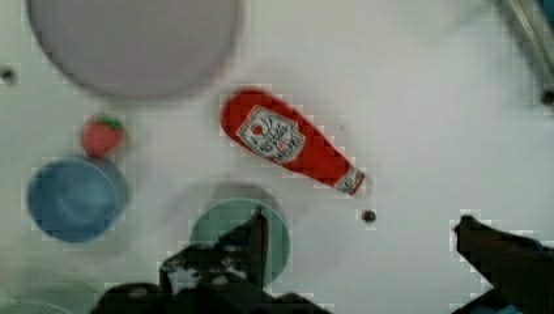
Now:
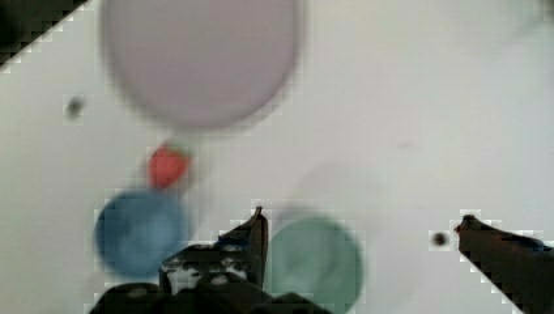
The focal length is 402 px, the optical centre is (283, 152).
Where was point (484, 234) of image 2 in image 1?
on the gripper
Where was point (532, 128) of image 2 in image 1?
out of view
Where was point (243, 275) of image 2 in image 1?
on the gripper
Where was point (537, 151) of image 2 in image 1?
out of view
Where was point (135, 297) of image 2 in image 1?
on the gripper
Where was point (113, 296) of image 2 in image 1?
on the gripper
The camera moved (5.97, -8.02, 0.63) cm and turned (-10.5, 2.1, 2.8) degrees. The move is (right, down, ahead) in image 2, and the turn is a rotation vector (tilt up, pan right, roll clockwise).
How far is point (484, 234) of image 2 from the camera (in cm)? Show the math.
In image 1: it moves with the camera, so can't triangulate
Depth by eye ≈ 15.0 cm
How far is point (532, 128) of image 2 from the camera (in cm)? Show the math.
In image 1: out of view, so can't triangulate
Depth by eye ≈ 52.0 cm
